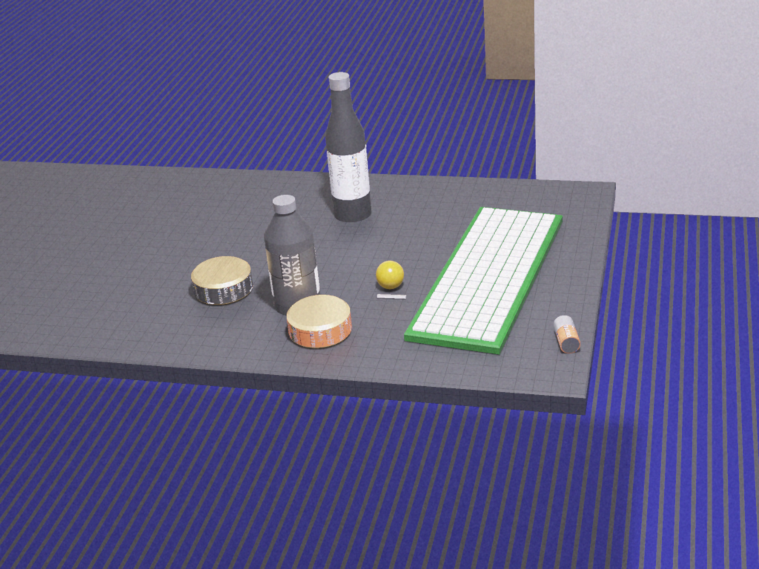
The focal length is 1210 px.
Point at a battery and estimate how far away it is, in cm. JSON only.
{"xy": [566, 334], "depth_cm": 153.7}
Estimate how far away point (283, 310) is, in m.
1.67
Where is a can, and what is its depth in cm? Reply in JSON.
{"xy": [221, 280], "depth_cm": 169.9}
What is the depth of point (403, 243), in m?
1.82
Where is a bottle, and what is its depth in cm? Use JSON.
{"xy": [290, 255], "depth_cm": 161.9}
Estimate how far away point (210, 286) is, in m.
1.69
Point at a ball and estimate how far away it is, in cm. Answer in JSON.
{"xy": [390, 275], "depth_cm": 168.5}
